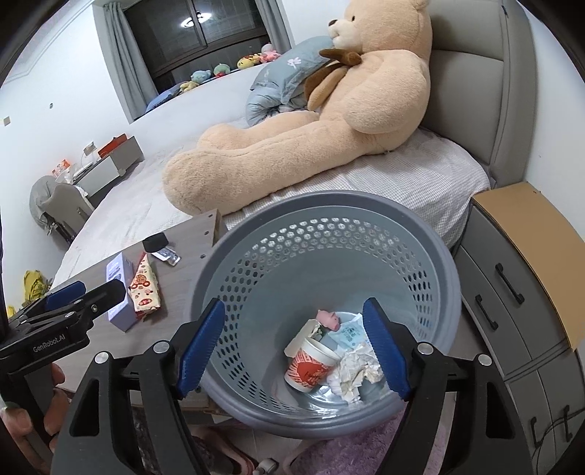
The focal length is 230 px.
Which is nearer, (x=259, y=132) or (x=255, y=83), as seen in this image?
(x=259, y=132)

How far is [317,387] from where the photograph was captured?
33.2 cm

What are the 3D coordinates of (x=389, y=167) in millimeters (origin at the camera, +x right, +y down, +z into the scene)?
(259, -223, 540)

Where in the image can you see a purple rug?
(351, 449)

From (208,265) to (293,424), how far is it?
0.621 ft

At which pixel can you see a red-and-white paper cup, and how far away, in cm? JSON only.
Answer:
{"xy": [311, 365], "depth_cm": 31.8}

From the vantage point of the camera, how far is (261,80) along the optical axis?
1.005 meters

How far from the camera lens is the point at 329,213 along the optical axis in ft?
0.946

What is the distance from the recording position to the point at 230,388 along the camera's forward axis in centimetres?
15.2

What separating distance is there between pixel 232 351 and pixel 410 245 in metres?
0.233

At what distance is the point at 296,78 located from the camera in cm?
78.7

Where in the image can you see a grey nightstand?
(512, 278)

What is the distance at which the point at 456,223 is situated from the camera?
48.9cm

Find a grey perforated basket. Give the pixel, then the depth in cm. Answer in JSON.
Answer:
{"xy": [329, 205], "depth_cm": 28.1}

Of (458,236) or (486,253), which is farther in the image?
(458,236)

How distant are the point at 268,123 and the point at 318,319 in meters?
0.668

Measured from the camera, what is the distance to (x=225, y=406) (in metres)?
0.129

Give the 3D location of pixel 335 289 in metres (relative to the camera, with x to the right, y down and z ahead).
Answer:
(0.072, 0.069, 0.383)

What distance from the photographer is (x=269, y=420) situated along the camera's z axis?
117mm

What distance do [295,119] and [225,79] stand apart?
1.143m

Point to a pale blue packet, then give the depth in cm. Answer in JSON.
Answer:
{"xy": [347, 333], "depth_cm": 37.7}

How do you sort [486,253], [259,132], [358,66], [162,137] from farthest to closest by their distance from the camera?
[162,137] > [259,132] > [358,66] > [486,253]
